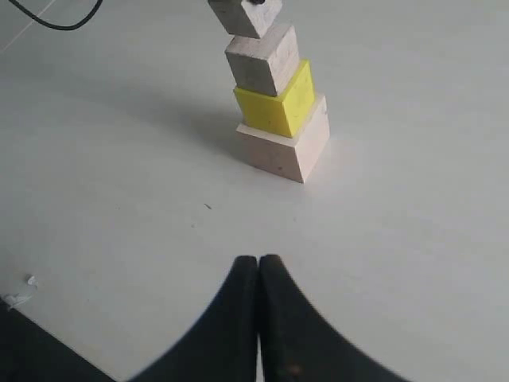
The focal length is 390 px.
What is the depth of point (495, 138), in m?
0.47
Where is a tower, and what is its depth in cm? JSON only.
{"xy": [283, 129], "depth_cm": 42.6}
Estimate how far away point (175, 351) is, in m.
0.07
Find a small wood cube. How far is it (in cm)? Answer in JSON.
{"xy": [290, 158], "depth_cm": 45.5}
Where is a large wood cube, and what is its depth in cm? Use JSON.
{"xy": [246, 19], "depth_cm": 32.0}
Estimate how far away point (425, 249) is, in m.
0.42
